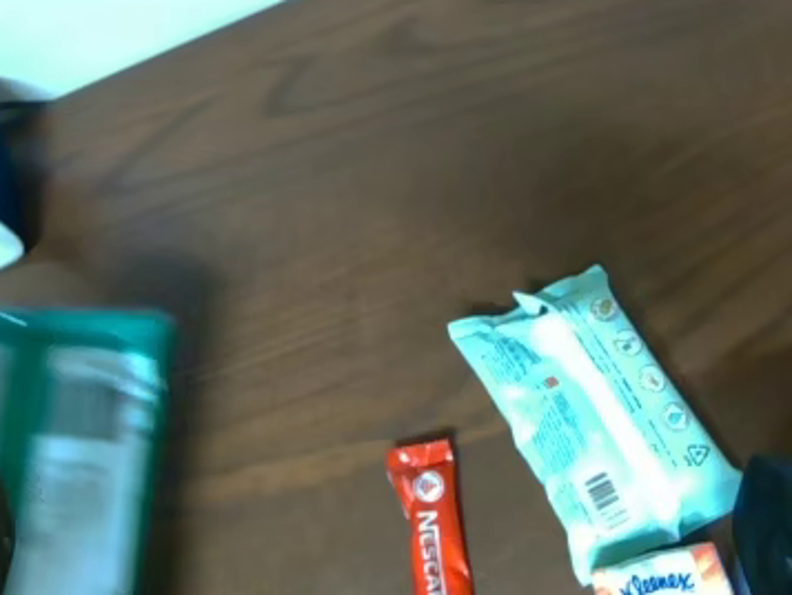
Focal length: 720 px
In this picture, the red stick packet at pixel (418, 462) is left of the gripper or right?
right
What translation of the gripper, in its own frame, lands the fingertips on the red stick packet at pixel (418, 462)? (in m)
0.028 m right, 0.175 m down, 0.219 m forward
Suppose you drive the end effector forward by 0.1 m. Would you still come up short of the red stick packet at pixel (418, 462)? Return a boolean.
true
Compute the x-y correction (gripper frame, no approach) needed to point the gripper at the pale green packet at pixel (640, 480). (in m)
0.124 m right, 0.151 m down
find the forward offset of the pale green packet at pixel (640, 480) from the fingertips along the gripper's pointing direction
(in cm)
17.8 cm
